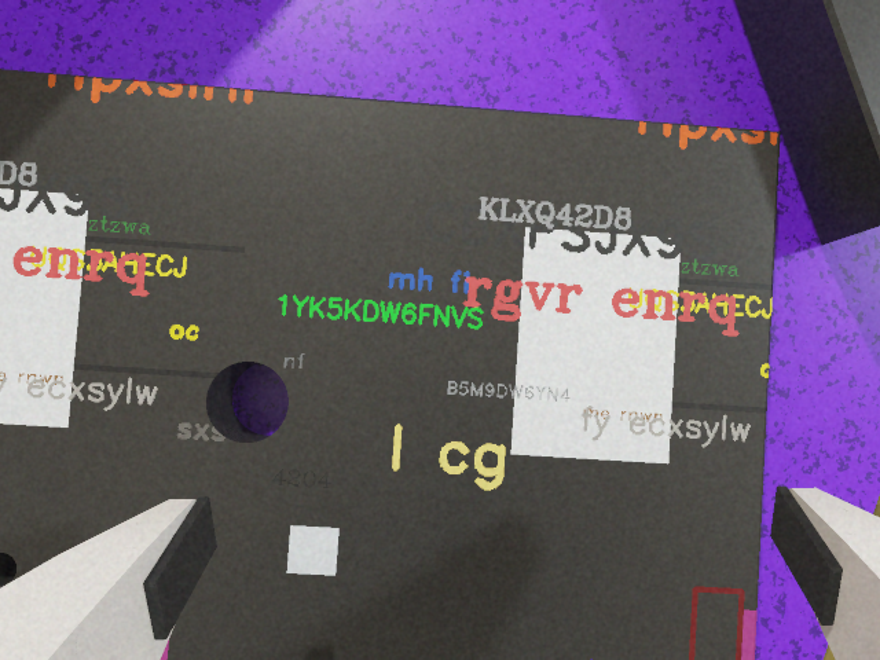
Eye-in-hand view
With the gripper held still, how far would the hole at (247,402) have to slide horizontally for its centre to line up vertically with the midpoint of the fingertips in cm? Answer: About 4.0 centimeters
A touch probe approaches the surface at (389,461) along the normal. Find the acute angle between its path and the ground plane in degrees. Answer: About 90 deg
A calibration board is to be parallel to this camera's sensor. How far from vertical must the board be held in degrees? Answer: About 87 deg
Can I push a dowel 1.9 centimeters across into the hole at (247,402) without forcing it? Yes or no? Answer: No
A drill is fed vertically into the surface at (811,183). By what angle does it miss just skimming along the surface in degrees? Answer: About 0 deg
